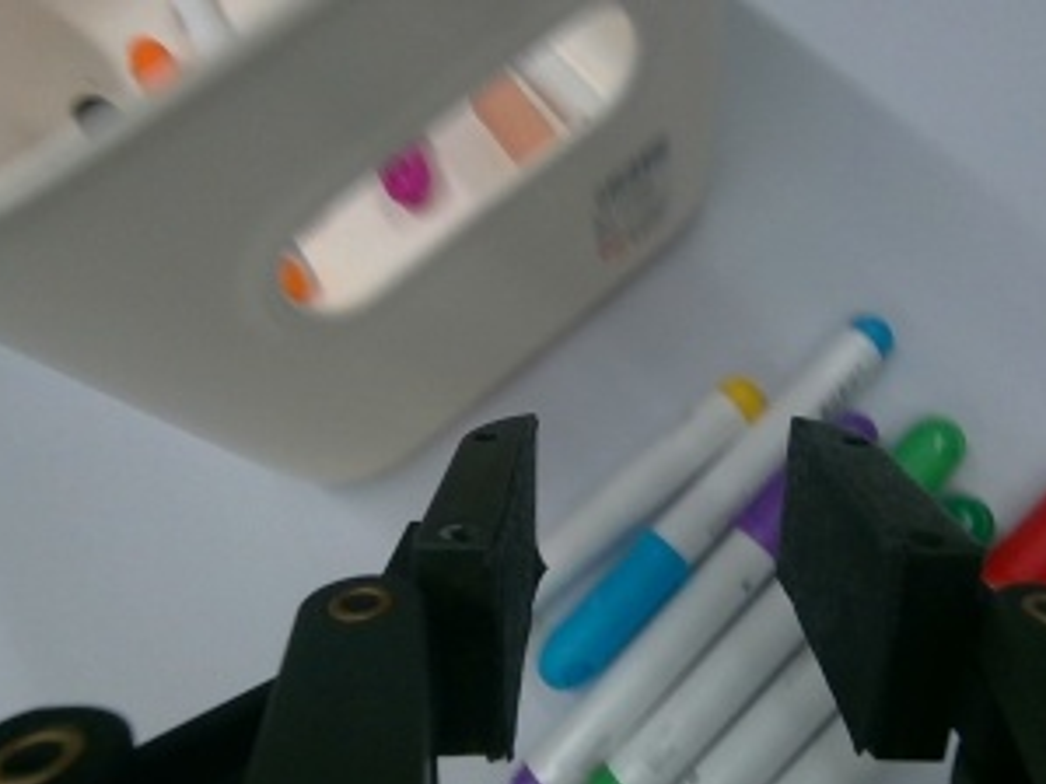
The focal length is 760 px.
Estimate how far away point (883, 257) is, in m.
0.236
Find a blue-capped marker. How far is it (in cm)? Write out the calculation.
Location: (669, 568)
Endpoints: (548, 685), (878, 318)
Apparent size = sqrt((878 - 548)^2 + (685 - 318)^2) = 494 px
Actual size: about 13.7 cm
Distance from the camera = focal length * actual size / apparent size = 760 * 13.7 / 494 = 21.1 cm
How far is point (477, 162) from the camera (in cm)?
25.7
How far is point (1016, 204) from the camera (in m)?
0.236
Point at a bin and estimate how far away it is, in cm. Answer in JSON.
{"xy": [194, 299], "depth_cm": 12.5}
